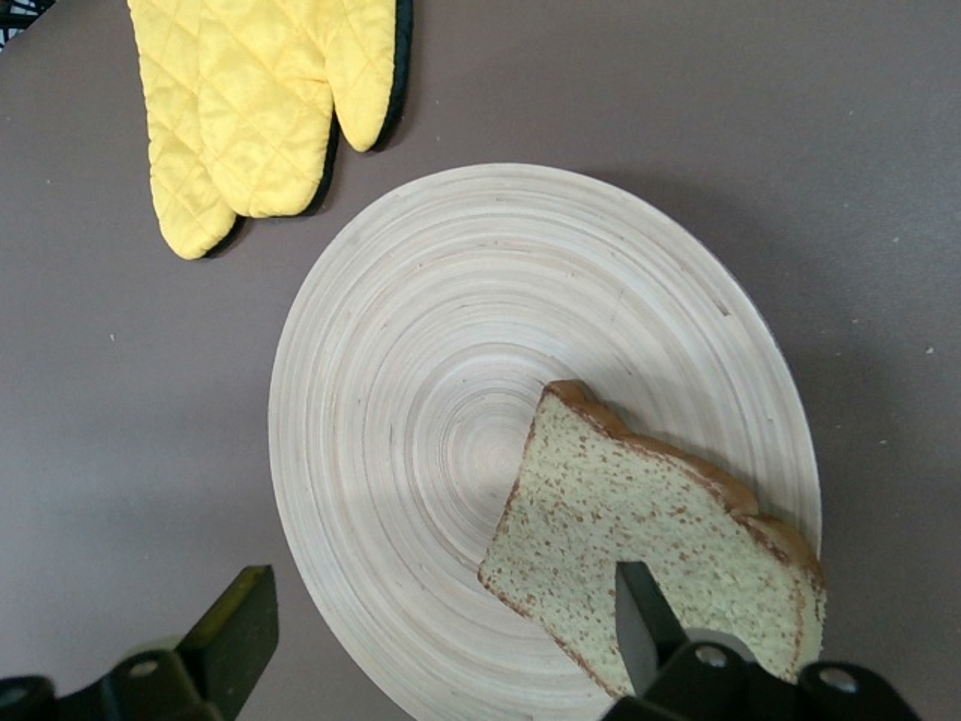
In image terms, is the plate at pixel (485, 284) left of the end effector?
no
What's the spacing between the jaw tips and the slice?
The gap is 4.6 inches.
how much further does the gripper need to advance to be level with the plate
The plate: 5.6 inches.
Looking through the gripper camera, what's the vertical distance between the gripper's aim line and the plate?
Moving 3.3 inches up aligns it.
